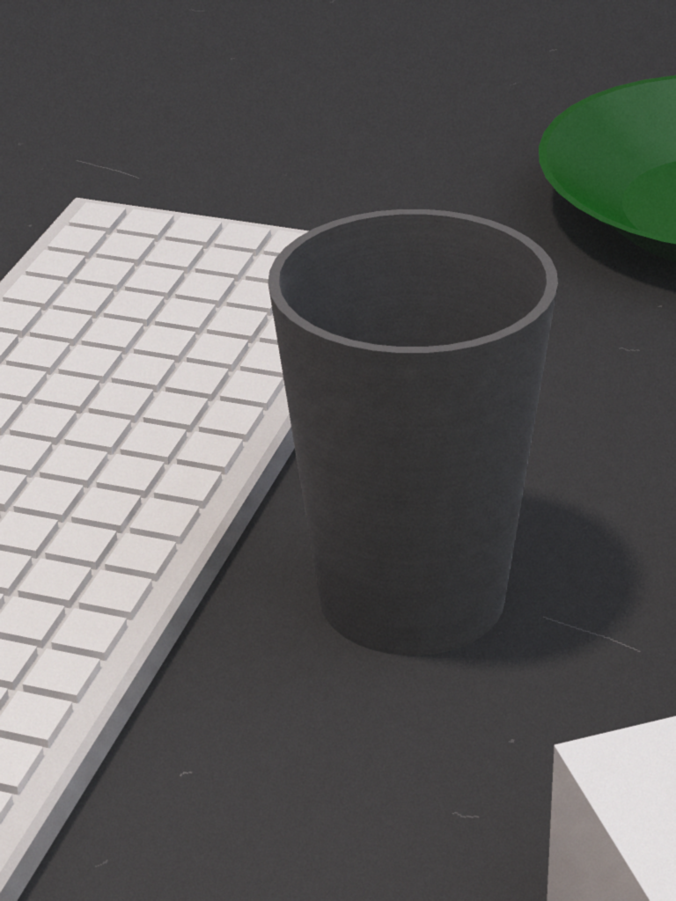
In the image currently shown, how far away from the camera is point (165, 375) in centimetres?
75.8

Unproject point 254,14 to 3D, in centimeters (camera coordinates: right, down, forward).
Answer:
(-3.8, -19.7, 104.2)

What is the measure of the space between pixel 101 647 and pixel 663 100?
15.39 inches

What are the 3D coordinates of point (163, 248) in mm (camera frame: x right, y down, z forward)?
(-63, -73, 827)

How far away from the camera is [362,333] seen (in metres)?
0.67

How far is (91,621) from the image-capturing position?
64.8cm

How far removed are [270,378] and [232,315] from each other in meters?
0.04

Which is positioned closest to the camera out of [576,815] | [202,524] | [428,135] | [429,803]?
[576,815]

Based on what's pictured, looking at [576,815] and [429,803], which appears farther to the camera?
[429,803]

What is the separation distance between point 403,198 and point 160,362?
16.9cm

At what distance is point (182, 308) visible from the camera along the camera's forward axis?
2.597 ft

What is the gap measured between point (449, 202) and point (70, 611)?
0.30 meters

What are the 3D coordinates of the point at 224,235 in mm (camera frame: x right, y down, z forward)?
(-41, -78, 835)

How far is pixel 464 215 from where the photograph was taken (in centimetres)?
65.1

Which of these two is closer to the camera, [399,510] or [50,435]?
[399,510]

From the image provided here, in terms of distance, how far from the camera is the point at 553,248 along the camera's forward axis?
0.86 meters

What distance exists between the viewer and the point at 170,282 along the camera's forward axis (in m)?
0.81

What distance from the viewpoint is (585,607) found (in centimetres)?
67.7

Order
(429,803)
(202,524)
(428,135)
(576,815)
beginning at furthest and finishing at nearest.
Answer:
(428,135) > (202,524) > (429,803) > (576,815)

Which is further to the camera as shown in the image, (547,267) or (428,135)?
(428,135)

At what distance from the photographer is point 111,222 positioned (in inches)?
33.24

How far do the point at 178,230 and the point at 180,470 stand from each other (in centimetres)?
15.5
